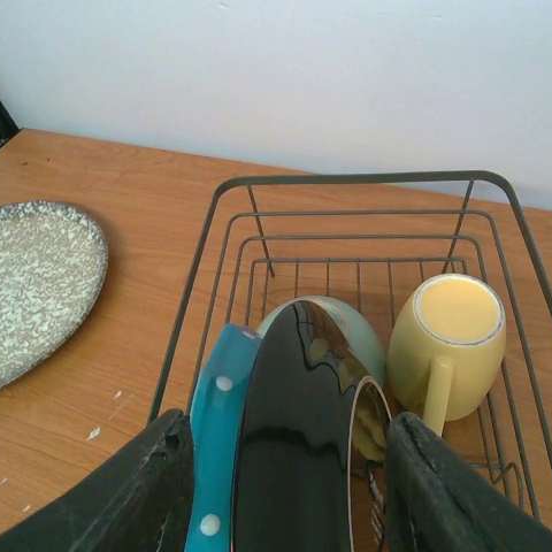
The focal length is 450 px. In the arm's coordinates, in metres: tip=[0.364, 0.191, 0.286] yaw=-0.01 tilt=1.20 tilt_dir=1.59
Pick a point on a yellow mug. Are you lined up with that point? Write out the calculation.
Yellow mug: at (447, 342)
Spot straight below the gripper: (310, 515)
Error right in the image ≈ 0.086 m
Error up in the image ≈ 0.114 m
Image right, in the arm's axes = (cos(yaw), sin(yaw)) = (cos(-0.01), sin(-0.01)) = (1.000, -0.010)
Image up, in the arm's axes = (-sin(yaw), cos(yaw)) = (0.010, 1.000)
Move = error right · image right + error up · image up = 0.086 · (1.000, -0.010) + 0.114 · (0.010, 1.000) = (0.087, 0.113) m
New position = tip + move = (0.364, 0.191) + (0.087, 0.113) = (0.451, 0.304) m
Length of the move = √(0.087² + 0.113²) = 0.143 m
Lined up (within 0.02 m)? 0.143 ≥ 0.02, so no
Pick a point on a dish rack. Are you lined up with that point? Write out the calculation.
Dish rack: at (276, 244)
Spot straight below the gripper: (310, 515)
Error right in the image ≈ -0.037 m
Error up in the image ≈ 0.319 m
Image right, in the arm's axes = (cos(yaw), sin(yaw)) = (cos(-0.01), sin(-0.01)) = (1.000, -0.010)
Image up, in the arm's axes = (-sin(yaw), cos(yaw)) = (0.010, 1.000)
Move = error right · image right + error up · image up = -0.037 · (1.000, -0.010) + 0.319 · (0.010, 1.000) = (-0.034, 0.319) m
New position = tip + move = (0.364, 0.191) + (-0.034, 0.319) = (0.330, 0.510) m
Length of the move = √((-0.034)² + 0.319²) = 0.321 m
Lined up (within 0.02 m)? 0.321 ≥ 0.02, so no
